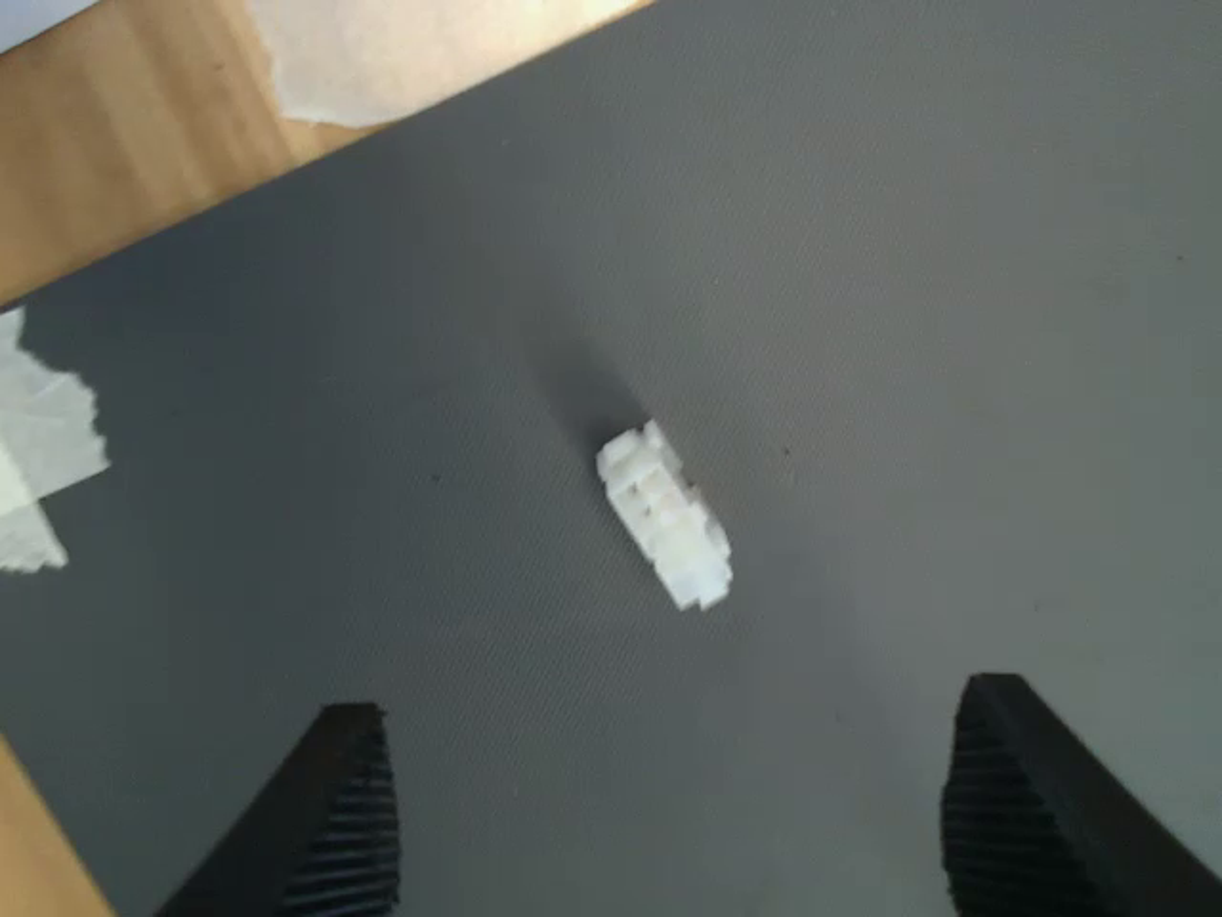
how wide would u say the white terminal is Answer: 14 millimetres.
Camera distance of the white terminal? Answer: 191 millimetres.
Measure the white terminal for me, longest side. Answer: 32 millimetres.
